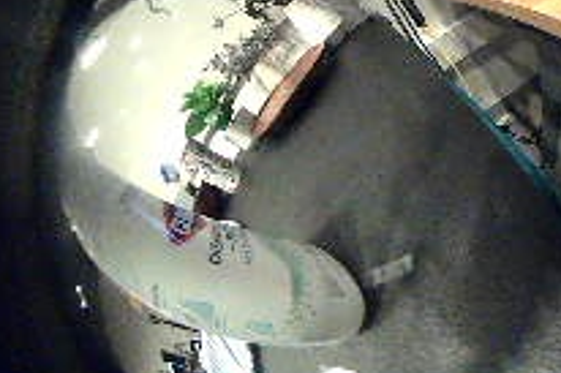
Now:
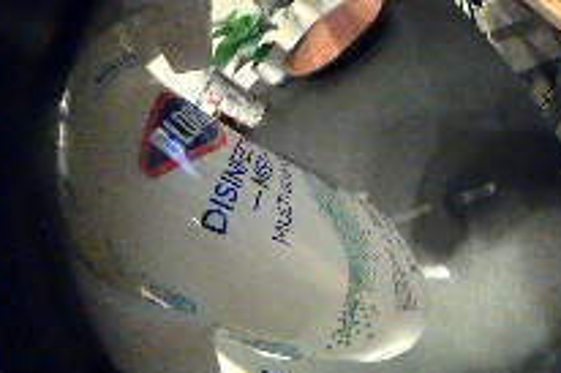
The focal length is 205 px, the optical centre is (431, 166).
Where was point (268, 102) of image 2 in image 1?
[245, 165]
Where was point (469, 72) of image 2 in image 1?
[395, 96]
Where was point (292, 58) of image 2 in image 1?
[258, 121]
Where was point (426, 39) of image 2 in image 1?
[360, 74]
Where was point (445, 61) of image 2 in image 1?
[372, 92]
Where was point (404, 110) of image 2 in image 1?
[327, 160]
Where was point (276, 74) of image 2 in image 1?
[248, 138]
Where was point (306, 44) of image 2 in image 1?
[268, 105]
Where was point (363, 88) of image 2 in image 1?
[302, 142]
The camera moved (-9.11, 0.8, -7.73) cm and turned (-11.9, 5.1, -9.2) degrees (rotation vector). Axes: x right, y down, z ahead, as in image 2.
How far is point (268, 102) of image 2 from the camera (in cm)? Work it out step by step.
In image 1: (245, 165)
Lens distortion: too large to triangulate
Depth ~ 44.2 cm
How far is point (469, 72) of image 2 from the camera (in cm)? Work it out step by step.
In image 1: (395, 96)
Lens distortion: too large to triangulate
Depth ~ 25.9 cm
